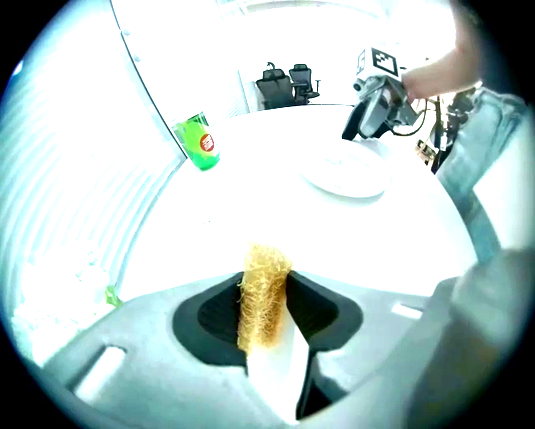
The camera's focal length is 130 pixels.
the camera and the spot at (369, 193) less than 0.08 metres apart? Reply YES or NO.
NO.
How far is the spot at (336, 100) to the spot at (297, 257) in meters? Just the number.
4.035
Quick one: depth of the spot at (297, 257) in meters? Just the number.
0.124
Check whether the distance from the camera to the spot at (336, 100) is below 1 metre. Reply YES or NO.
NO.
